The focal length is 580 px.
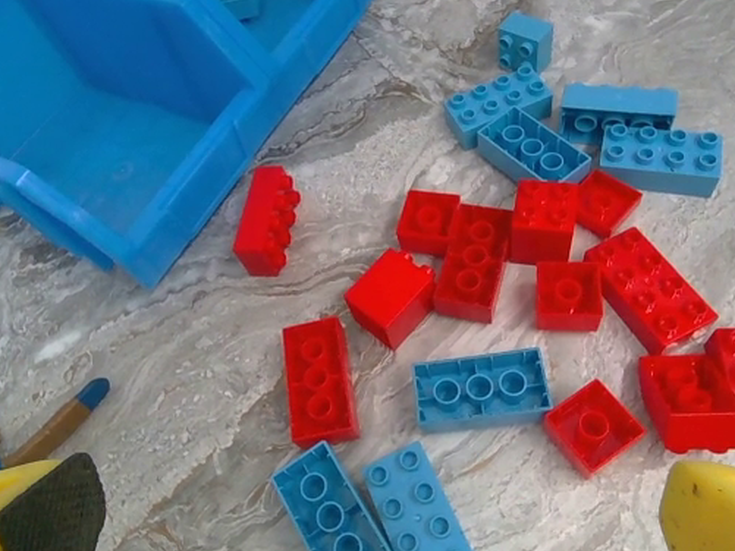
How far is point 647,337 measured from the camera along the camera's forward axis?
28.7 cm

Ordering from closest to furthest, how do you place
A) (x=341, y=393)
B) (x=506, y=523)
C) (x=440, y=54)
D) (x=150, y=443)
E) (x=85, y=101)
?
(x=506, y=523), (x=341, y=393), (x=150, y=443), (x=440, y=54), (x=85, y=101)

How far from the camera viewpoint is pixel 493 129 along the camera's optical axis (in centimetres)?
36.4

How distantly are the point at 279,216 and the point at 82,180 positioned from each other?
187mm

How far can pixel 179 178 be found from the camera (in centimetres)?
34.5

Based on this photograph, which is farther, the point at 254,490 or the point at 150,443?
the point at 150,443

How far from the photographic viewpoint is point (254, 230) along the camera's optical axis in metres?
0.345

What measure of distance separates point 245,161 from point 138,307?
0.388ft

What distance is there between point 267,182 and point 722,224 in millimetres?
267

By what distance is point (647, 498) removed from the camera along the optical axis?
10.26 inches

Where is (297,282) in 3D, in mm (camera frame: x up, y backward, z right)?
(-4, -358, -44)

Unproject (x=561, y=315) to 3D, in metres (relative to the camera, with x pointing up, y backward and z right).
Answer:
(-0.020, -0.290, 0.097)

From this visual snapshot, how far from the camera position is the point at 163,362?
1.144 feet

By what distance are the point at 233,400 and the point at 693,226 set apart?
27.8 centimetres

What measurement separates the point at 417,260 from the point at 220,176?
13.7 cm

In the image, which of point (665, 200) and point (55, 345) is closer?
point (665, 200)

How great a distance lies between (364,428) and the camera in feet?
0.997

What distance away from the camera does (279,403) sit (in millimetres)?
320

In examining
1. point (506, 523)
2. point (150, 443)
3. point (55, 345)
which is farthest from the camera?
point (55, 345)

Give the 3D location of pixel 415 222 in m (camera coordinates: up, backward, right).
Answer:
(0.031, -0.338, 0.028)

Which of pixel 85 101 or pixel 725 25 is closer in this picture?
pixel 725 25

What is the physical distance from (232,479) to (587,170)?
265 mm

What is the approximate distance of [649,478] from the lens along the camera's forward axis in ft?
0.868
